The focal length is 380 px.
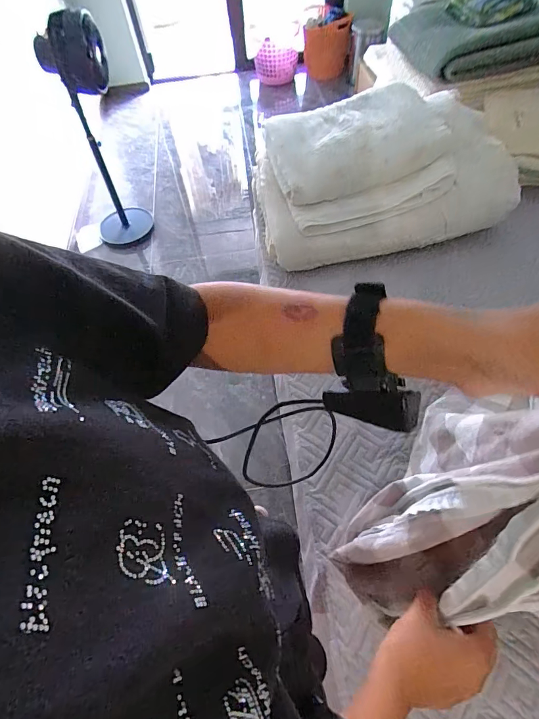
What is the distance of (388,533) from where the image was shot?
1.384 feet

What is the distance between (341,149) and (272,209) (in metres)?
0.23

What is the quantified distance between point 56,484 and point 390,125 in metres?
1.14

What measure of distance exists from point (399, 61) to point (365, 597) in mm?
1744

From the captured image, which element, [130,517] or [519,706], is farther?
[519,706]

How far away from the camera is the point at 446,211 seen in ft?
3.30

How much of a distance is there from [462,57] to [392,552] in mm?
1359

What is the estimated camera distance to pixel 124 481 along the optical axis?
0.571 ft

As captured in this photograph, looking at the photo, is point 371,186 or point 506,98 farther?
point 506,98

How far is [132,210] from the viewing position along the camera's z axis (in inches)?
90.57

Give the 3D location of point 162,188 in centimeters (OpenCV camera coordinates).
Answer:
(-67.0, -106.8, 238.8)

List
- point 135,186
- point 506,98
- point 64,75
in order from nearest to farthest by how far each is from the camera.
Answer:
point 506,98 → point 64,75 → point 135,186

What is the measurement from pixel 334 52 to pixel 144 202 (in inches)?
56.96

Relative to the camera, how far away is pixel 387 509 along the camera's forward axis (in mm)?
491

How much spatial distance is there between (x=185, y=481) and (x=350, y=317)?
14.7 centimetres

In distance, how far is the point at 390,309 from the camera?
0.25 meters

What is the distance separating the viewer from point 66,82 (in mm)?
1601

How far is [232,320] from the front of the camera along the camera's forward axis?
285 mm

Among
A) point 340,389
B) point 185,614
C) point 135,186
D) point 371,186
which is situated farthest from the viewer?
point 135,186

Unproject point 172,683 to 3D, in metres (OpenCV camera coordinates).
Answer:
(-0.039, 0.129, 0.152)

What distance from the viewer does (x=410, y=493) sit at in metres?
0.44

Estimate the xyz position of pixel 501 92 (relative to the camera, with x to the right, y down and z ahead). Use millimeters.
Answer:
(708, -814, 1167)
